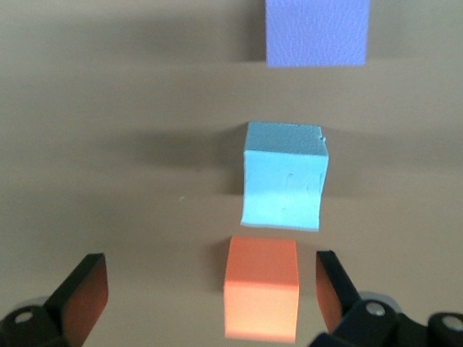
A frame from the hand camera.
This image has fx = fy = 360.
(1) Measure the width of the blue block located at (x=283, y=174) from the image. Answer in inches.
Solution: roughly 2.2 inches
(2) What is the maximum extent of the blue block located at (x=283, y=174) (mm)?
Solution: Looks like 83 millimetres.
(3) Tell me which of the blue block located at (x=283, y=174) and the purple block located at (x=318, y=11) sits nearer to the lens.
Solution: It looks like the purple block is nearer.
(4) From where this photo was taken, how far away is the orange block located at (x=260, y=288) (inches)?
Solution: 11.7 inches, roughly.
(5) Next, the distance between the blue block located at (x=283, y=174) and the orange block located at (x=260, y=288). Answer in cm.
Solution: Straight line: 11.8 centimetres.
